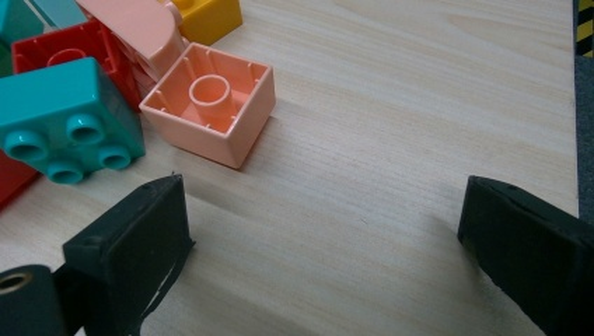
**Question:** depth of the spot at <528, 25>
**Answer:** It's 147 millimeters away.

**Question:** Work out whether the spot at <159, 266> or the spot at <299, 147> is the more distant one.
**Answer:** The spot at <299, 147>.

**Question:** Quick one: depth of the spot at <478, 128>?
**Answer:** 119 millimeters.

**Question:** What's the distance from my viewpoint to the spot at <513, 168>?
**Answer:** Estimated at 110 millimeters.

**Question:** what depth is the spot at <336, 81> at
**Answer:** 130 millimeters, roughly.

